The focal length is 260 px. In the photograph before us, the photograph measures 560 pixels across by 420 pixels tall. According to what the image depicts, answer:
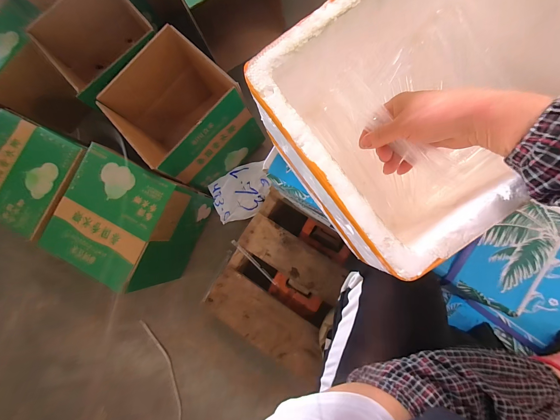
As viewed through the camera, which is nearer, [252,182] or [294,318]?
[294,318]

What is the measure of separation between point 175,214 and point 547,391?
28.31 inches

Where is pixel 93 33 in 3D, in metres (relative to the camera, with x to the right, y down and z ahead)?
(-0.623, -0.591, 0.861)

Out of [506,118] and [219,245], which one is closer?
[506,118]

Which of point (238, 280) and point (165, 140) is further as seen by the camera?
point (165, 140)

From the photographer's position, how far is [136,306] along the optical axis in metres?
0.807

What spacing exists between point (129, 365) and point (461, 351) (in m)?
0.908

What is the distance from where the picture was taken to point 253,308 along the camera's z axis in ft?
2.371

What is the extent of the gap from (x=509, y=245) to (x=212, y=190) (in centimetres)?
73.7

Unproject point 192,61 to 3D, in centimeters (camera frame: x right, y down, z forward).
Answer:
(-27.2, -46.2, 80.2)

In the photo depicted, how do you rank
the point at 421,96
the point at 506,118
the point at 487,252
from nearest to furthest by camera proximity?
the point at 506,118
the point at 421,96
the point at 487,252

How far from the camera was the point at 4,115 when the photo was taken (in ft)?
2.320

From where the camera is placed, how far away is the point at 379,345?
0.366 m

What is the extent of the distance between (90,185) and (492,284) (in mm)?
867

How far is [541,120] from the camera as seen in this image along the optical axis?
7.25 inches

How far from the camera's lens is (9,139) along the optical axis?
68.9cm

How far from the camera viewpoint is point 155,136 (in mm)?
883

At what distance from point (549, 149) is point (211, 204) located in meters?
0.778

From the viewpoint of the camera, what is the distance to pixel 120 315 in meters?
0.793

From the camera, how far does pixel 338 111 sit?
0.349 m

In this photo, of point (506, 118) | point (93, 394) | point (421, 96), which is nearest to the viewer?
point (506, 118)

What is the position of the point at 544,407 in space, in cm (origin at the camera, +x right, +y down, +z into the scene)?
(32.7, 24.3, 31.8)

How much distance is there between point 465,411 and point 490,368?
2.90 inches
